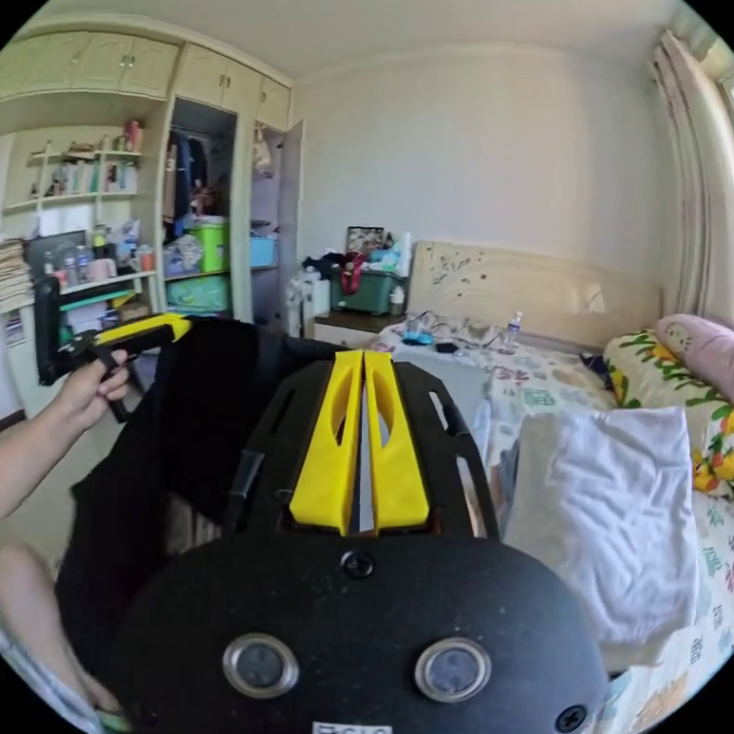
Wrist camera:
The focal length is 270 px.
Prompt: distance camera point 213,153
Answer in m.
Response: 2.46 metres or so.

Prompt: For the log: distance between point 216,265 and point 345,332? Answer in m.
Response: Looks like 1.67 metres.

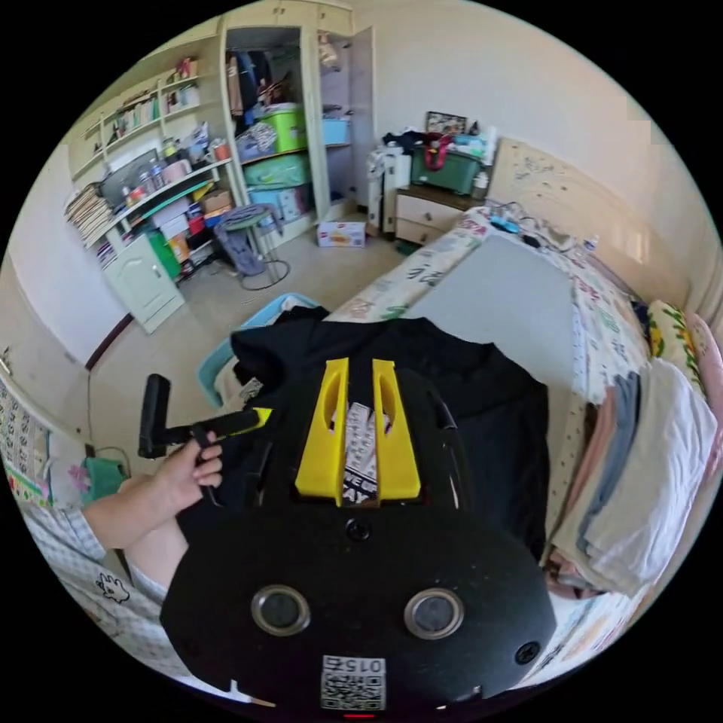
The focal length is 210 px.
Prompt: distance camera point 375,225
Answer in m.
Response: 2.07 metres or so.

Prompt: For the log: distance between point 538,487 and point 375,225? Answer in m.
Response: Looks like 2.56 metres.

